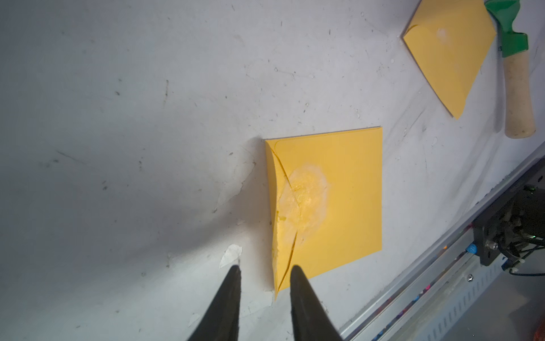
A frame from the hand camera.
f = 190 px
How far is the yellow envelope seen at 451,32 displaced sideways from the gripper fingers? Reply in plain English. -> The left-right offset of the yellow envelope seen at 451,32 with respect to the end effector is 0.178 metres right.
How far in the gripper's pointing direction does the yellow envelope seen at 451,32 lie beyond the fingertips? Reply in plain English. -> Moving straight along its axis, the tool tip reaches the level of the yellow envelope seen at 451,32 after 0.158 metres.
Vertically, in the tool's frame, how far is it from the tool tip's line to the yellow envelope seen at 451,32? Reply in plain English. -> In the gripper's own frame, the yellow envelope seen at 451,32's up/down displacement from the approach line is 0.114 metres up.
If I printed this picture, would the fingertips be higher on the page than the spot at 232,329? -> Yes.
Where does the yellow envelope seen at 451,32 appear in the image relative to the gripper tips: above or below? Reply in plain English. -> The yellow envelope seen at 451,32 appears above the gripper tips in the image.
